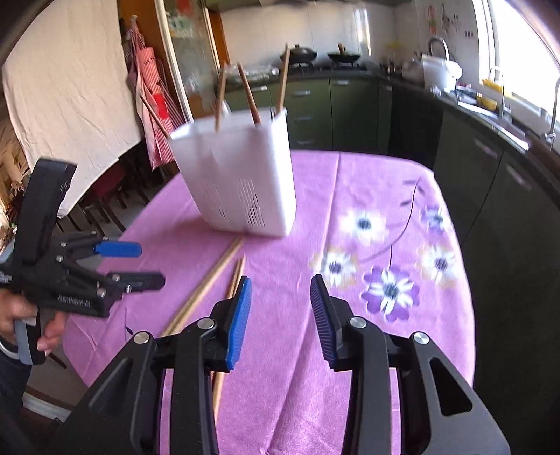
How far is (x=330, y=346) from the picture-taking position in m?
0.070

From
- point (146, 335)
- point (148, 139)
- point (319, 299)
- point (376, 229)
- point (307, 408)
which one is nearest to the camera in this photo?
point (146, 335)

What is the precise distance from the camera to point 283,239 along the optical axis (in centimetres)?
29.4

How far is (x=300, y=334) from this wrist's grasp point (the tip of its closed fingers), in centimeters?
10.1

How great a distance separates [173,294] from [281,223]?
0.569 feet

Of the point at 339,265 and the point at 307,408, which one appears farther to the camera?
the point at 339,265

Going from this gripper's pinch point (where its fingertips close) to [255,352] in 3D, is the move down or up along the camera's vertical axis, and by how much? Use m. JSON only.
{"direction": "down", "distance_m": 0.086}

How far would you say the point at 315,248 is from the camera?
0.275m

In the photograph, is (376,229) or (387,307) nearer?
(387,307)

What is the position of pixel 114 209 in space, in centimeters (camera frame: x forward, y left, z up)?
(193.6, 187.1, 25.0)

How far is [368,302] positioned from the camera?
21.0cm

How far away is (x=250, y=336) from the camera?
20.6cm

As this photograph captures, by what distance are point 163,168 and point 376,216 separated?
7.374 ft

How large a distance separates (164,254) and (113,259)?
0.132 meters

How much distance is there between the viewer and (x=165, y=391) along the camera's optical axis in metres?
0.161

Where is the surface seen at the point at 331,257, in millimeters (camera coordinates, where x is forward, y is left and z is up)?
(261, -67, -33)

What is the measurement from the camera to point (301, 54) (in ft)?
4.285

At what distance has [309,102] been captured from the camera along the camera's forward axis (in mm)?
1482

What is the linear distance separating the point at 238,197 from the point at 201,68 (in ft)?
5.073

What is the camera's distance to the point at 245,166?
219 mm

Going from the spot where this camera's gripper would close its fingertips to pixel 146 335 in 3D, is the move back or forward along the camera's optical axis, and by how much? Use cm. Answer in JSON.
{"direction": "back", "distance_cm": 6.6}

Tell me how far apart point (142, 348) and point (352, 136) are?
1958 millimetres

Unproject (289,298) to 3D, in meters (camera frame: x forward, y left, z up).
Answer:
(0.232, -0.013, -0.075)

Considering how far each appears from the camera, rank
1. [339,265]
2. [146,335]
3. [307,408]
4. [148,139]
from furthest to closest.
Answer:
[148,139] → [339,265] → [307,408] → [146,335]

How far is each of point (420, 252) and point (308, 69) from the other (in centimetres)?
183.8

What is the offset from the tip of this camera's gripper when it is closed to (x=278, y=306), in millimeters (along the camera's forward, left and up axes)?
(97, 0, -46)
